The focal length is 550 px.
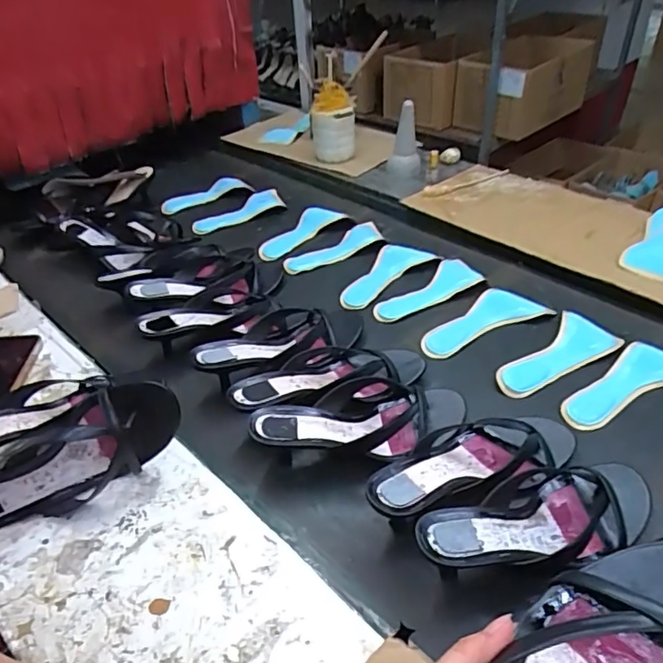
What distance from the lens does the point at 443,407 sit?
654 millimetres

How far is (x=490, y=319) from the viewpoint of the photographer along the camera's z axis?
802 mm

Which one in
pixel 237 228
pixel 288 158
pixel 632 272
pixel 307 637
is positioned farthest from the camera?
pixel 288 158

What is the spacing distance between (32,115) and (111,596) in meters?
0.94

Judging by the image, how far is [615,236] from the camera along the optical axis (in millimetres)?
941

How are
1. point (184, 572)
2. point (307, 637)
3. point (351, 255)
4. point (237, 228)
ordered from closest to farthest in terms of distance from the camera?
point (307, 637) → point (184, 572) → point (351, 255) → point (237, 228)

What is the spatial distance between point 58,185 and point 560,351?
954mm

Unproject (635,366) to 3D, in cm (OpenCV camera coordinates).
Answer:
(38.2, 4.6, 70.4)

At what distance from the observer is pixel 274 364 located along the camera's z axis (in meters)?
0.67

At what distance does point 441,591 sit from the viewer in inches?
19.63

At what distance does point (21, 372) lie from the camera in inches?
28.81

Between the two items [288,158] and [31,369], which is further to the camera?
[288,158]

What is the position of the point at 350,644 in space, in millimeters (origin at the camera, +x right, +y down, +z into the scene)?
(15, 253, 423)

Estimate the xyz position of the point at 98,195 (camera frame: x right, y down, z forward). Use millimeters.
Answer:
(-456, -263, 1086)

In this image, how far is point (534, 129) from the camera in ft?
8.57

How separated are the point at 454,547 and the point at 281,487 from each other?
0.21 meters

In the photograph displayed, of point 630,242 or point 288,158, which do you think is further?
point 288,158

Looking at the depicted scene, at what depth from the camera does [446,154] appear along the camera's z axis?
4.188 feet

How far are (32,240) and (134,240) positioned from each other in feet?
0.89

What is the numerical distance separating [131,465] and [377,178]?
0.89 metres

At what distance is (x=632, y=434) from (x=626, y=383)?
0.08 m

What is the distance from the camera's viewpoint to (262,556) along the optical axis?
19.21 inches

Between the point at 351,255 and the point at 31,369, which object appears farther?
the point at 351,255
